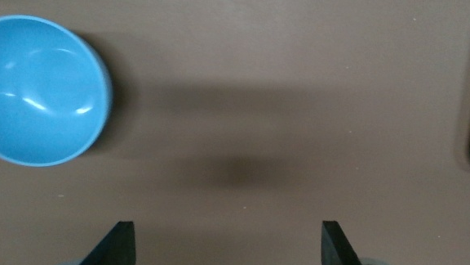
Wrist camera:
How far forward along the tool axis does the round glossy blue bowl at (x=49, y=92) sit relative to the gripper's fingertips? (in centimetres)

15.8 centimetres

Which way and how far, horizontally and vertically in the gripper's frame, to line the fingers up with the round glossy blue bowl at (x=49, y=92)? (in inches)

7.5 inches left / 2.6 inches up

